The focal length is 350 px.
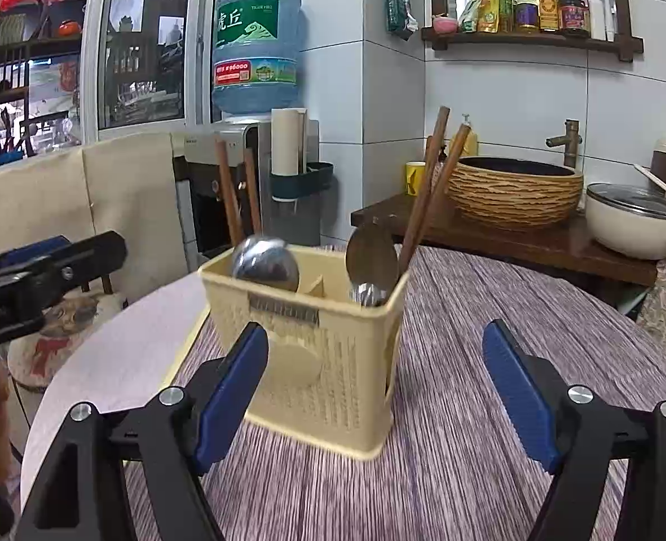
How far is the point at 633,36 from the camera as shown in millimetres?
557

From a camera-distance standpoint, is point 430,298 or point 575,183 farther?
point 575,183

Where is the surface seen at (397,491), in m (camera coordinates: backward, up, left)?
(-0.227, -0.173, -0.044)

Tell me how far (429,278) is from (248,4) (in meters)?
0.824

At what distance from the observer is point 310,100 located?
0.956 metres

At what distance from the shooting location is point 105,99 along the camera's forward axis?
2.545ft

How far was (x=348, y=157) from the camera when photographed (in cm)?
95.0

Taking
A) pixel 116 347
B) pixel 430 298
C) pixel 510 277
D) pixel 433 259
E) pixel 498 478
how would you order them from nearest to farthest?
1. pixel 498 478
2. pixel 116 347
3. pixel 430 298
4. pixel 510 277
5. pixel 433 259

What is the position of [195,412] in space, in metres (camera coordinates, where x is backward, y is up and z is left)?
(-0.078, -0.036, 0.035)

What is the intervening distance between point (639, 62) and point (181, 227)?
1585 millimetres

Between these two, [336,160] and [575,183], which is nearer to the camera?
[575,183]

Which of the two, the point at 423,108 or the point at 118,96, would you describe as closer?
the point at 118,96

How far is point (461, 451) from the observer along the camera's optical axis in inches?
9.98

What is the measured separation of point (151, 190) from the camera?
0.940 m

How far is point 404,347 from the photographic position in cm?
39.4

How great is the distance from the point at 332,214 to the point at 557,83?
2.805ft

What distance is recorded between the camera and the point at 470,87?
100.0cm

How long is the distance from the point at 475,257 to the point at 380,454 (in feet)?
1.493

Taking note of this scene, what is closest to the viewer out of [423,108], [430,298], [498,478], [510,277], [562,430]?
[562,430]

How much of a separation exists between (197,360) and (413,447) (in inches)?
10.01

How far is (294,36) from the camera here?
0.819 meters

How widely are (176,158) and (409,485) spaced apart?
3.479 feet

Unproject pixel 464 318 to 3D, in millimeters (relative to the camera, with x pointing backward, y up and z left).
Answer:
(-438, -67, -173)
